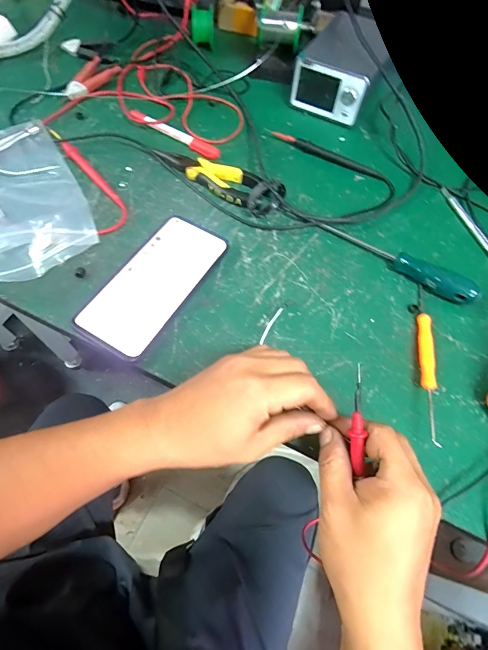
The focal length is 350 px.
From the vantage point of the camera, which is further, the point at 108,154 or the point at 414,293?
the point at 108,154

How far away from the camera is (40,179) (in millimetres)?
397

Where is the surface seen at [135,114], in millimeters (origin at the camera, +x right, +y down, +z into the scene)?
(-144, -279, 468)

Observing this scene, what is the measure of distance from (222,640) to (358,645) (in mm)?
291

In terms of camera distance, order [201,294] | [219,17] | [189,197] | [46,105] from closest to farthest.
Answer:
[201,294] → [189,197] → [46,105] → [219,17]

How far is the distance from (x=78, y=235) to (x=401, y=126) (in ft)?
1.353

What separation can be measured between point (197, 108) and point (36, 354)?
37.20 inches

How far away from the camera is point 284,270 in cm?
37.5

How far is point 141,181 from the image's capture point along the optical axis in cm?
42.4

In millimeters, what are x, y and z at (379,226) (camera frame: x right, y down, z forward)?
(158, -115, 411)

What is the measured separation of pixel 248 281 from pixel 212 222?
0.088 m

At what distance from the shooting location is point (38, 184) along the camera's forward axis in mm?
387

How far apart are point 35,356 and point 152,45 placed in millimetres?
939

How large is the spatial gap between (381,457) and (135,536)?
0.911 metres

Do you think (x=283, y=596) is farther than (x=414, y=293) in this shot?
Yes

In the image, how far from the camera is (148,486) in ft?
3.303

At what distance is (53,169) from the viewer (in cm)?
39.9

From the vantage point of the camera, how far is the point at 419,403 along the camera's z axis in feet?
1.031

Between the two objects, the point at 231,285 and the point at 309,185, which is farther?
the point at 309,185

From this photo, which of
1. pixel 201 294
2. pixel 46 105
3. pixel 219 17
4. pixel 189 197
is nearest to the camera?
pixel 201 294

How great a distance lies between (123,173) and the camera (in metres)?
0.429

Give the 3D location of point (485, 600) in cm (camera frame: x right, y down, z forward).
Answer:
(37.0, 42.3, 54.2)

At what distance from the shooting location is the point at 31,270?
1.123 feet
